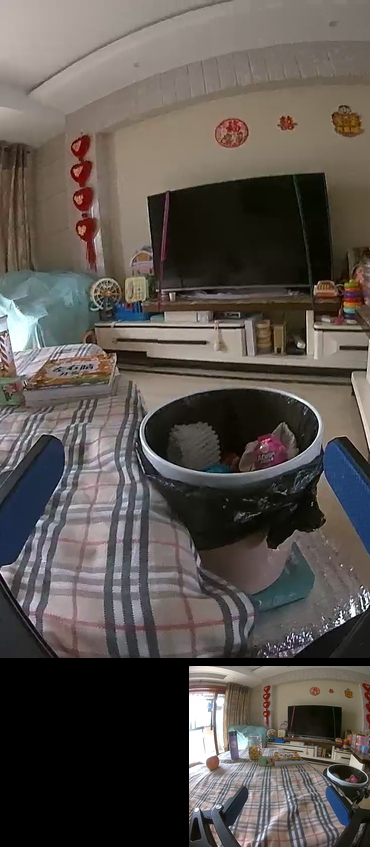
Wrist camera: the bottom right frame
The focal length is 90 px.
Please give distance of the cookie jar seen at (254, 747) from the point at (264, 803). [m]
0.405
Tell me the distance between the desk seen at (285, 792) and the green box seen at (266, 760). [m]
0.244
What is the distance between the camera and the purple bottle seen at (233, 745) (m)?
0.584
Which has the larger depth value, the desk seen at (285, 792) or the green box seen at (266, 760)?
green box
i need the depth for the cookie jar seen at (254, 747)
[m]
0.584
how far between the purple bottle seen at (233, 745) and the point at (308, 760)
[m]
1.575
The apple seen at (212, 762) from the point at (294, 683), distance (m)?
2.513
